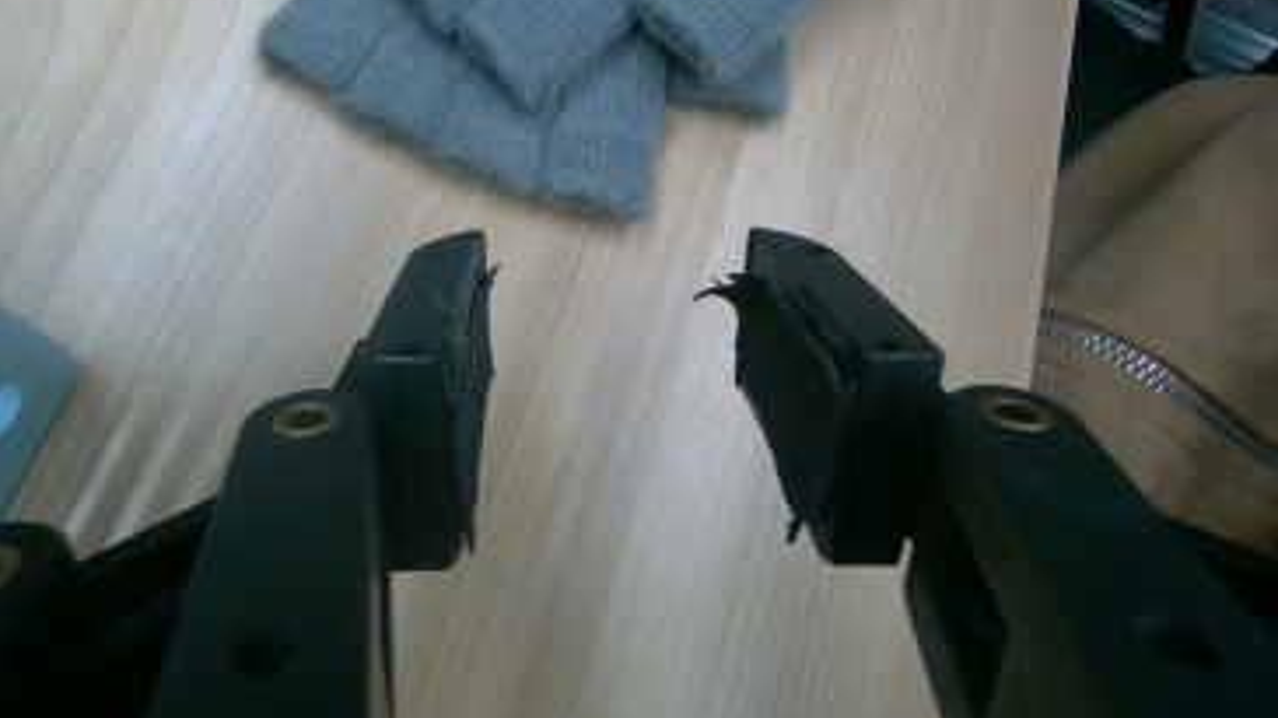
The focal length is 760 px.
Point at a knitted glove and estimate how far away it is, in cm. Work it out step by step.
Location: (565, 155)
Edge pixels: (291, 0), (655, 145)
Size in the image = sqrt((655 - 291)**2 + (145 - 0)**2) = 392 px
True size ~ 8.8 cm
Distance from the camera = focal length * true size / size in the image = 760 * 8.8 / 392 = 17.1 cm
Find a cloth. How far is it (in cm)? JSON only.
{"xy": [1178, 267], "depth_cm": 20.8}
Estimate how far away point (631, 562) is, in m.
0.151
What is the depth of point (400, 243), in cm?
16.3
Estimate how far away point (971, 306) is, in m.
0.181
